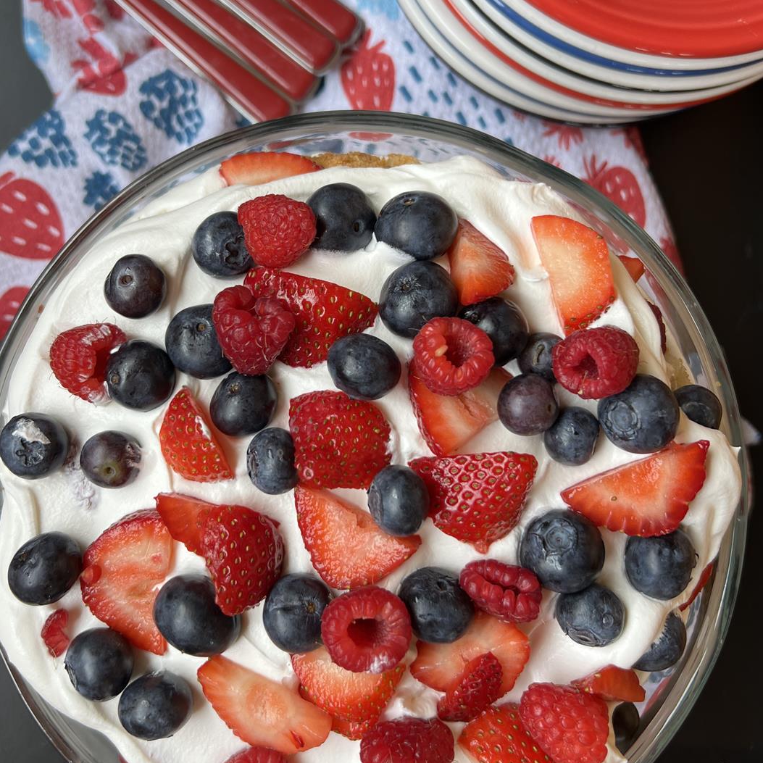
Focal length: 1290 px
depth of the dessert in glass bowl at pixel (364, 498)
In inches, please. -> 12.8 inches, roughly.
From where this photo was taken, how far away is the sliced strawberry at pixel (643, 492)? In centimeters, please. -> 31.4 centimeters.
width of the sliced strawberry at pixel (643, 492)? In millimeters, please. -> Somewhere near 19 millimeters.
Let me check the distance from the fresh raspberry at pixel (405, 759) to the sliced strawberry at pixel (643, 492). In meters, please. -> Just about 0.086 meters.
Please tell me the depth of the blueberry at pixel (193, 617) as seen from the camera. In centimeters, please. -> I'd say 30.9 centimeters.
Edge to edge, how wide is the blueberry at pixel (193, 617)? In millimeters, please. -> 21 millimeters or so.
